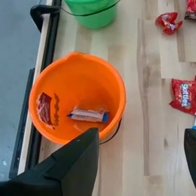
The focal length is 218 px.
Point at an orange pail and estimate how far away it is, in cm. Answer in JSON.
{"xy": [78, 97], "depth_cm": 49.1}
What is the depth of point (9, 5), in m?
1.737
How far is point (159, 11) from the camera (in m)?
0.592
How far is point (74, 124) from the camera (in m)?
0.482
